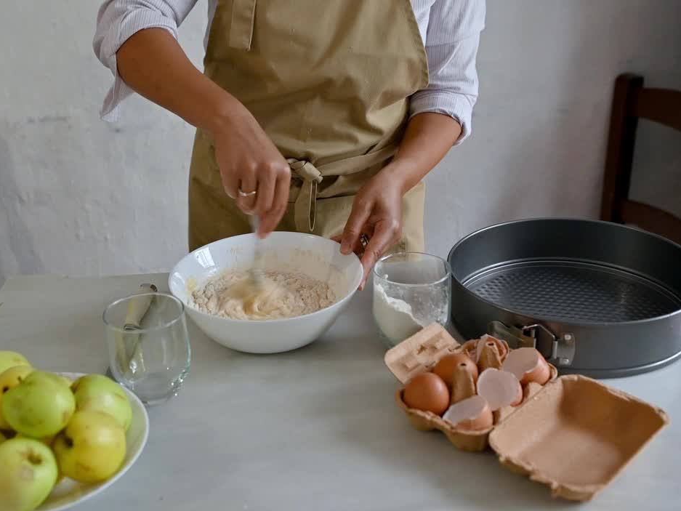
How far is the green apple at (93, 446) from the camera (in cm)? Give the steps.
Edges: (89, 409), (89, 484)
True span ~ 7.7 cm
Span in the image = 484 - 409 = 75 px
Focal length ~ 710 px
Depth = focal length * true span / span in the image = 710 * 7.7 / 75 = 72.9 cm
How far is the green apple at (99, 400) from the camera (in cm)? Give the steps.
Edges: (71, 386), (132, 414)
True span ~ 7.5 cm
Span in the image = sqrt((132 - 71)**2 + (414 - 386)**2) = 67 px
Depth = focal length * true span / span in the image = 710 * 7.5 / 67 = 79.5 cm
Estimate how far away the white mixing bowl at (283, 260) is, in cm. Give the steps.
Edges: (167, 282), (361, 282)
True span ~ 29.9 cm
Span in the image = 361 - 167 = 194 px
Depth = focal length * true span / span in the image = 710 * 29.9 / 194 = 109.4 cm
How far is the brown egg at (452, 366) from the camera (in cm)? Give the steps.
Edges: (432, 371), (478, 371)
True span ~ 5.6 cm
Span in the image = 478 - 432 = 46 px
Depth = focal length * true span / span in the image = 710 * 5.6 / 46 = 86.4 cm
